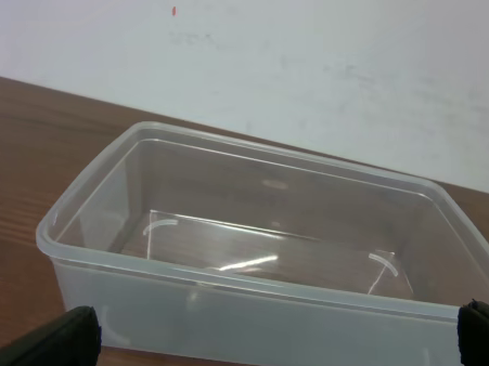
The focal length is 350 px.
Determine the axial distance between the fingertips and the container at <251, 253>. (Unit: meters) Number only.
=> 0.230
Would the gripper have to move left or right to meet the container at <251, 253>?
=> left
